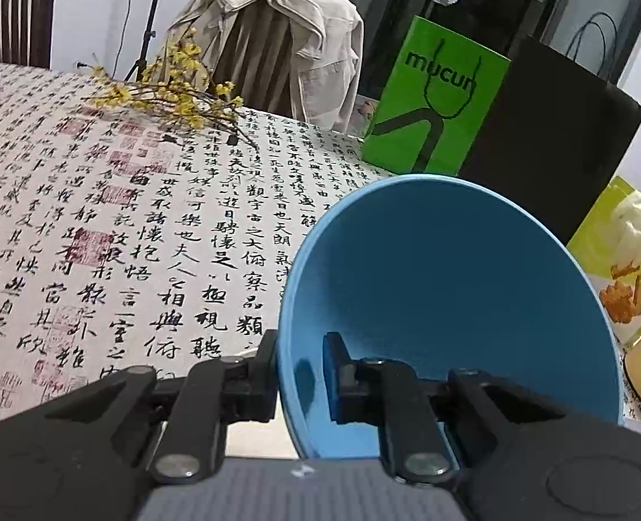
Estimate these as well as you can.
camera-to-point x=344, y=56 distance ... 4.2 feet
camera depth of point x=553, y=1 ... 7.8 feet
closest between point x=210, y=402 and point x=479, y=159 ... point x=210, y=402
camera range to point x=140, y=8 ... 4.9 feet
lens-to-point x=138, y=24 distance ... 5.1 feet
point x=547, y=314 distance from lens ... 0.6 feet
